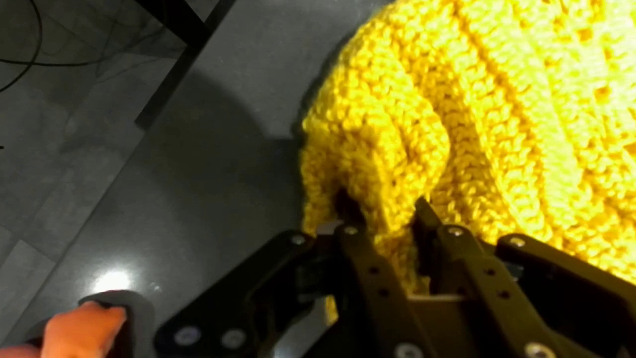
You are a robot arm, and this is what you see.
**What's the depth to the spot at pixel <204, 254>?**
17.9 cm

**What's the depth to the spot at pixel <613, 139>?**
14.8 cm

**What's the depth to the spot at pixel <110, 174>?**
105.4 cm

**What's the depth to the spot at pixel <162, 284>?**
18.0 cm

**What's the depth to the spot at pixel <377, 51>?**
14.1 cm

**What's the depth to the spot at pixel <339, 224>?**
13.3 cm

